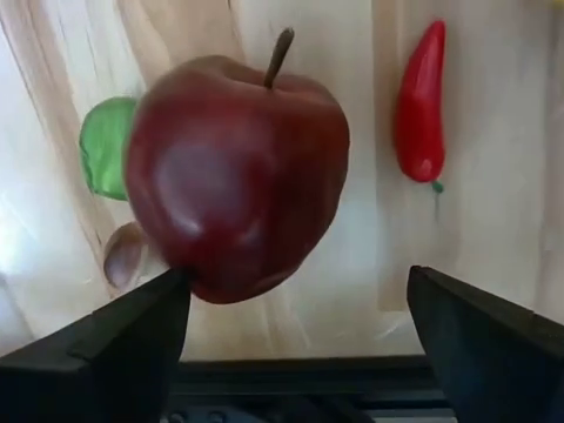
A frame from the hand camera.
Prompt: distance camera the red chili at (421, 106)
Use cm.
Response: Maybe 12.8 cm.

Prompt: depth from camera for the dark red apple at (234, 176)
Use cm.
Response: That's 9.0 cm.

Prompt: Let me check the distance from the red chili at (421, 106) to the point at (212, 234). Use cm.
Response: Somewhere around 8.3 cm.

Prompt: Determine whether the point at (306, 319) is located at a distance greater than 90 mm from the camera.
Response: Yes

